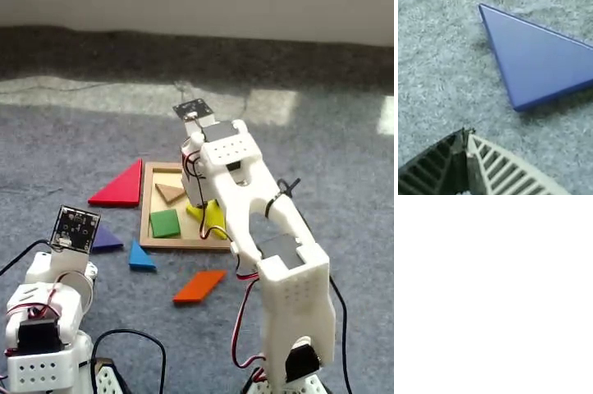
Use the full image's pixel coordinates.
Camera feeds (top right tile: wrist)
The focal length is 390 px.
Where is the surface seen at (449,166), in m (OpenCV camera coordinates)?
(-0.013, 0.020, 0.113)

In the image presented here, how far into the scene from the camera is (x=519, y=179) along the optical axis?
0.336ft

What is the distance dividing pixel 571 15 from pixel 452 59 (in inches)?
2.09

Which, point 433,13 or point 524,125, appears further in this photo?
point 433,13

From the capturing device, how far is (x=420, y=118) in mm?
164

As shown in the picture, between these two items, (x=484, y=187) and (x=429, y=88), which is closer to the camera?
(x=484, y=187)

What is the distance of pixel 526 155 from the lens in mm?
150

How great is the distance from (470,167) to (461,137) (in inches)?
0.61

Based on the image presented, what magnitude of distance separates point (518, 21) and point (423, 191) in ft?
0.262

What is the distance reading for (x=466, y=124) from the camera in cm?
15.8

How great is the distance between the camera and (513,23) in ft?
0.500

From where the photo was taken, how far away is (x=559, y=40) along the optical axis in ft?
0.482

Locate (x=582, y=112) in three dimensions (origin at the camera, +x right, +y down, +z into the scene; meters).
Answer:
(0.033, 0.006, 0.149)

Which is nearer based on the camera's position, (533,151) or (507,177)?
(507,177)

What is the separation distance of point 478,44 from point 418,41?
2.8cm

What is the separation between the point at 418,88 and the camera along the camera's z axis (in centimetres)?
16.7

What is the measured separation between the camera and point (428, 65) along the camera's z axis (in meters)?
0.169
